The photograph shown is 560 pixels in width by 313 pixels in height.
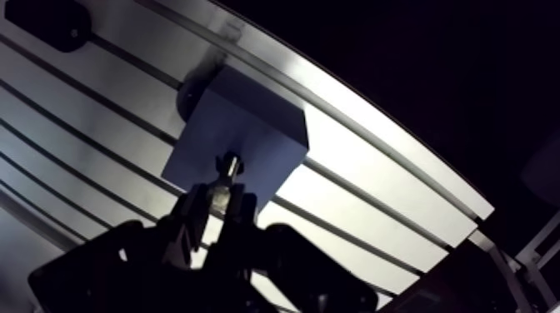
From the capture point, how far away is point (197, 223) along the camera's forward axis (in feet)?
0.480

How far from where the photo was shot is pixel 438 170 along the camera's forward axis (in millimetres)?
282

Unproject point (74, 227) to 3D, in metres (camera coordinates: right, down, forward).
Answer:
(-0.257, 0.080, 0.342)

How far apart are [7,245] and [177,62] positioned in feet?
1.390

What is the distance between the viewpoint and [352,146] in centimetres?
27.3

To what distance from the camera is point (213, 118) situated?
190 millimetres

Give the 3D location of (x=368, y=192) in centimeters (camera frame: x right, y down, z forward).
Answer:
(8.8, 2.6, 29.5)

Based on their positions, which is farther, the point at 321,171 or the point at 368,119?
the point at 321,171

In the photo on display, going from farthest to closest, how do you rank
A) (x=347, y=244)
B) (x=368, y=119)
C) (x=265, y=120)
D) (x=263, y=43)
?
(x=347, y=244) > (x=368, y=119) > (x=263, y=43) > (x=265, y=120)

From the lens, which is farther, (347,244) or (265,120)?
(347,244)

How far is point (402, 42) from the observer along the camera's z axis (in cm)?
82.0

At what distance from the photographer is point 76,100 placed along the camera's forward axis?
0.258 m

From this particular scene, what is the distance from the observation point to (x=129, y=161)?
0.289 m

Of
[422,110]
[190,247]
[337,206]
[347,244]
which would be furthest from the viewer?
[422,110]

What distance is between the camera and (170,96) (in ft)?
0.841

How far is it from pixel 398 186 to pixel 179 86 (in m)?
0.221

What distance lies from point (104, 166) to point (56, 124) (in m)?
0.072

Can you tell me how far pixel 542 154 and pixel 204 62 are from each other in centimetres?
114.3

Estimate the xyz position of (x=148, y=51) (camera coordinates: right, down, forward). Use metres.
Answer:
(-0.105, -0.094, 0.236)

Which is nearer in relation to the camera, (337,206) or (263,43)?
(263,43)

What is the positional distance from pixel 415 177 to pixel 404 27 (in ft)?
2.266

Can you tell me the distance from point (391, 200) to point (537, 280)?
2351 mm

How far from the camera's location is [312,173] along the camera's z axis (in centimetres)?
28.9
